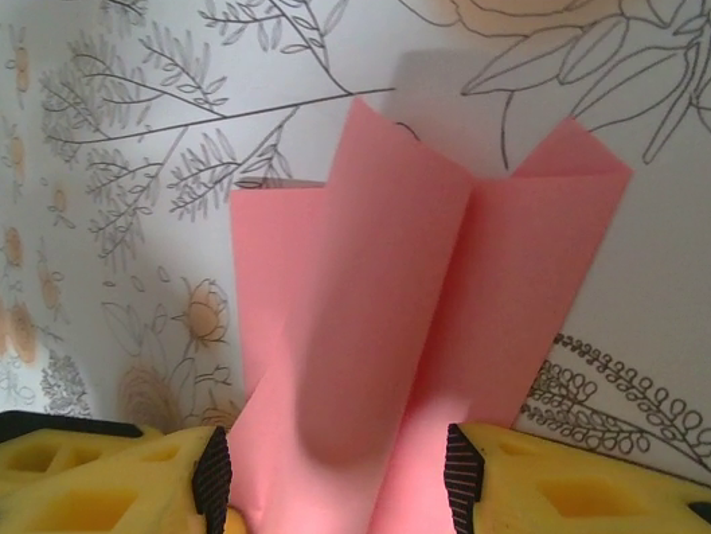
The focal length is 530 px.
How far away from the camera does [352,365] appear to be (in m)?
0.103

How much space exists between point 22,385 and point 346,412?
209 millimetres

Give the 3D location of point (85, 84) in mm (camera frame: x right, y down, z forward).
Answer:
(-88, -60, 165)

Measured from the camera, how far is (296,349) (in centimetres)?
11.4

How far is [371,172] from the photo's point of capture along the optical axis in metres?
0.098

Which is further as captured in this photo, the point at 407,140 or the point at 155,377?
the point at 155,377

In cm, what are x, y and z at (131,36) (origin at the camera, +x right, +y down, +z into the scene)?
(-6.5, -6.6, 14.5)

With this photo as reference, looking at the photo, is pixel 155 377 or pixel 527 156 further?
pixel 155 377

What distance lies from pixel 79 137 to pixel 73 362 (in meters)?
0.088

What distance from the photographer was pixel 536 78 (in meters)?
0.080

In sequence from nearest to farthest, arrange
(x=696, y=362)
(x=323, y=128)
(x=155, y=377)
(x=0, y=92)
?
1. (x=696, y=362)
2. (x=323, y=128)
3. (x=155, y=377)
4. (x=0, y=92)

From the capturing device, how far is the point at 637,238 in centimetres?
7.5

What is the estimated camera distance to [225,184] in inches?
5.07

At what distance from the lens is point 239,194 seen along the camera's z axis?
0.411 feet

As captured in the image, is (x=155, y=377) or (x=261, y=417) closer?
(x=261, y=417)

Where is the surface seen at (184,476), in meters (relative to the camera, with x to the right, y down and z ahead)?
(-0.023, 0.028, 0.071)

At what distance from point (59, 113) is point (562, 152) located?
17.2 cm

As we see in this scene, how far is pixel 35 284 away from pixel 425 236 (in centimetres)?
19.1

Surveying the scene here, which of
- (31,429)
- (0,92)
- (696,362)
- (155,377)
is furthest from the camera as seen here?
(0,92)

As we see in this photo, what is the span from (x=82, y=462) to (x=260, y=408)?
0.159ft

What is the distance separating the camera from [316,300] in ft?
0.356

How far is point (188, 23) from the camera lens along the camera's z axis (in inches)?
5.04

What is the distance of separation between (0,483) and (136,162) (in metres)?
0.089
